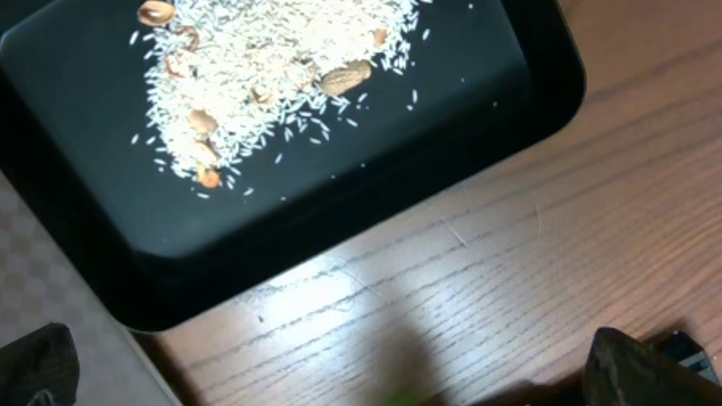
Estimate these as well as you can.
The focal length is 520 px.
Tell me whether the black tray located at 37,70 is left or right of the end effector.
Left

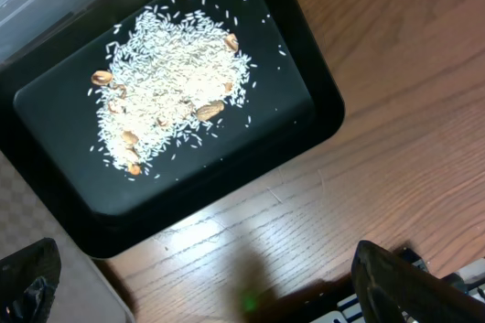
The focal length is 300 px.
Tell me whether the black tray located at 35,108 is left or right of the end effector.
Left

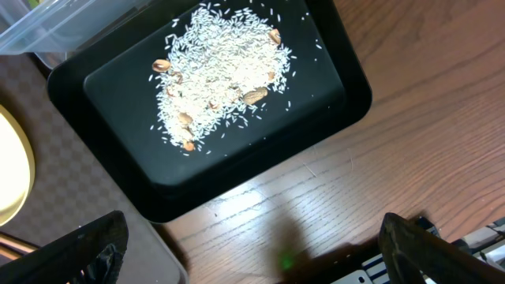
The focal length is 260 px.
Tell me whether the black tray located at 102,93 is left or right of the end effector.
Left

